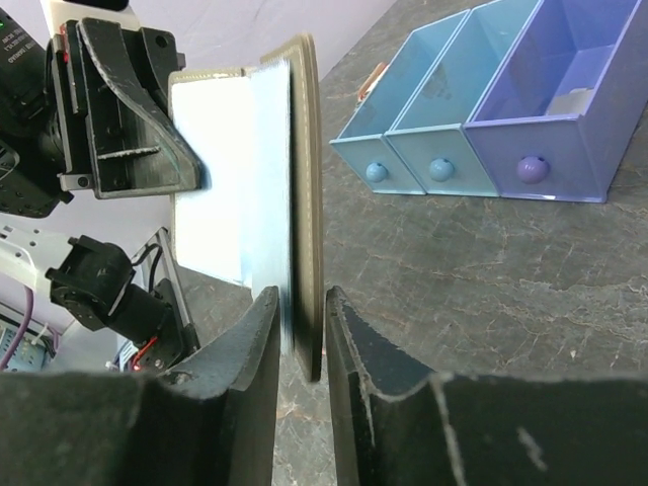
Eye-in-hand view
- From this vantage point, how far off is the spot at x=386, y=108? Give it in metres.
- ~0.453 metres
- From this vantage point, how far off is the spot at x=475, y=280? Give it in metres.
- ~0.317 metres
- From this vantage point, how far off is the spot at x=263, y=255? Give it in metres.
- ~0.162 metres
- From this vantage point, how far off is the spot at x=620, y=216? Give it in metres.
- ~0.280 metres
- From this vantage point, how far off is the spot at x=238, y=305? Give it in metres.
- ~0.495 metres
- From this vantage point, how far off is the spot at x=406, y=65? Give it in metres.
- ~0.462 metres
